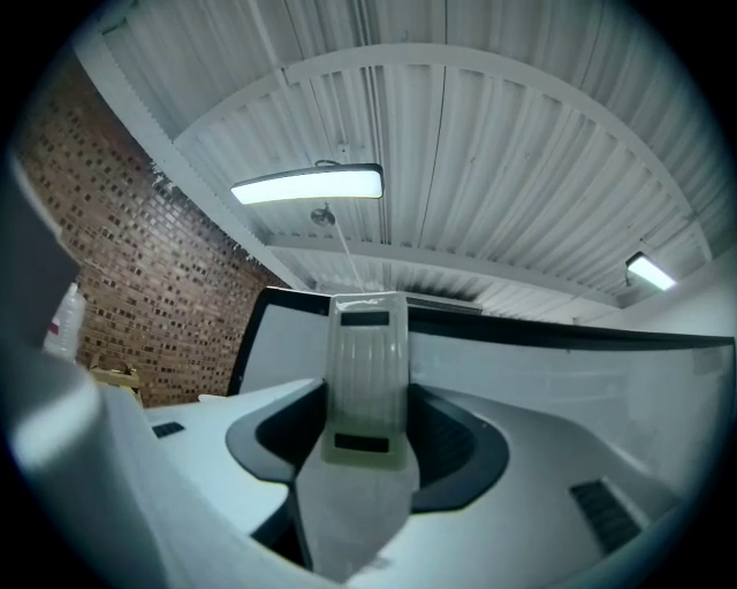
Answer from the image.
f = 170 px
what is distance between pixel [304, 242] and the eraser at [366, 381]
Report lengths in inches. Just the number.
95.1
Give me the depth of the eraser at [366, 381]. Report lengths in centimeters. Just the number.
9.3
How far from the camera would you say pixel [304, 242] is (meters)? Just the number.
2.251
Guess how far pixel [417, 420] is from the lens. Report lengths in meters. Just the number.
0.077
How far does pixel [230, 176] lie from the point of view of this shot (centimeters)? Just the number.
141.3
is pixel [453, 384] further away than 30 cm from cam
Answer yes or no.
no
